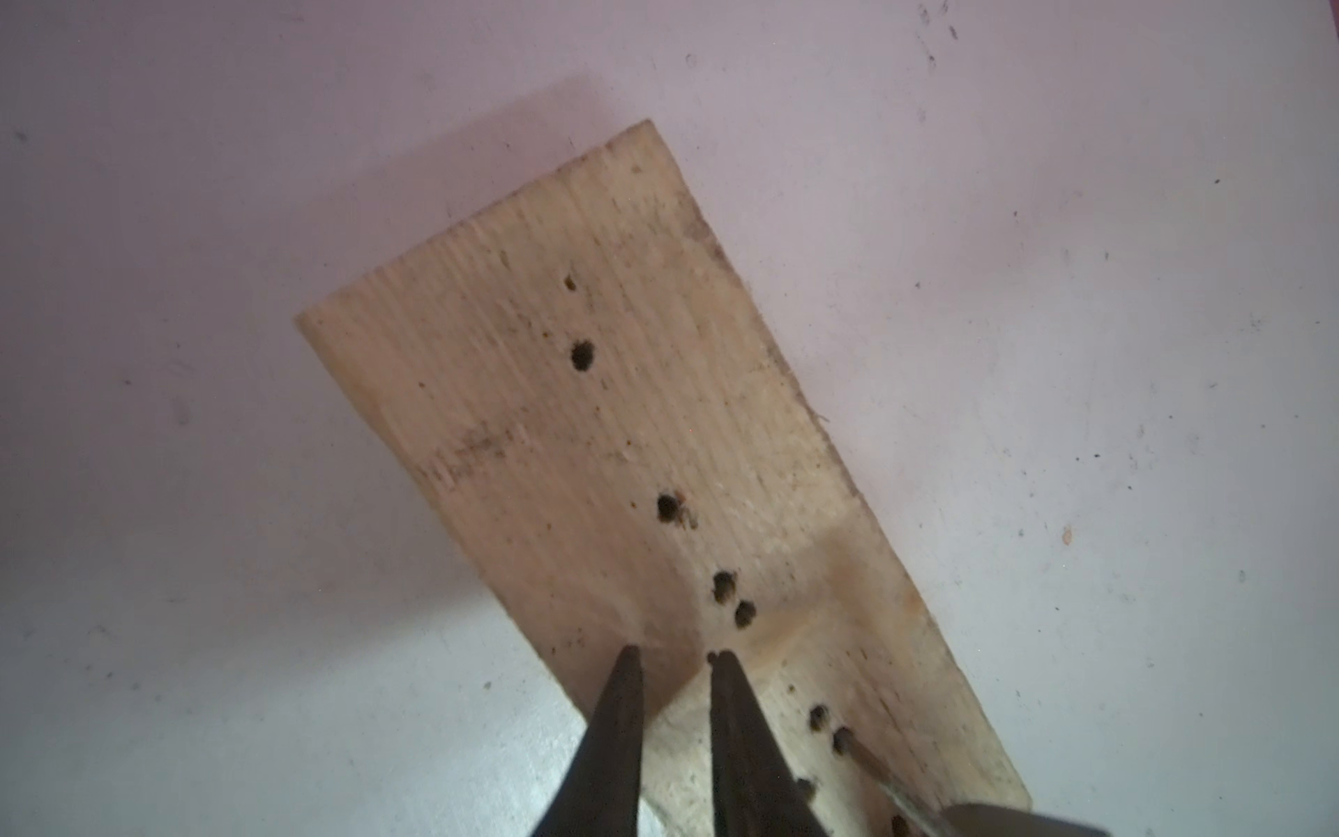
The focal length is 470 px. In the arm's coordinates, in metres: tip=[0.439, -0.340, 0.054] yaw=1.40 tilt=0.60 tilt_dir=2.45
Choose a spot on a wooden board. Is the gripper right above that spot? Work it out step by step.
Wooden board: pixel (541, 451)
Going straight down, the gripper lands at: (663, 663)
Error right in the picture ≈ -0.026 m
Error up in the picture ≈ 0.043 m
Picture right, in the arm's axes = (cos(yaw), sin(yaw)) = (cos(1.40), sin(1.40)) = (0.170, 0.985)
Picture up, in the arm's axes = (-sin(yaw), cos(yaw)) = (-0.985, 0.170)
Move = error right × picture right + error up × picture up = -0.026 × (0.170, 0.985) + 0.043 × (-0.985, 0.170) = (-0.047, -0.018) m
New position = tip + move = (0.439, -0.340) + (-0.047, -0.018) = (0.392, -0.358) m
Distance to move = √((-0.047)² + (-0.018)²) = 0.050 m
Lined up (within 0.02 m)? 0.050 ≥ 0.02, so no
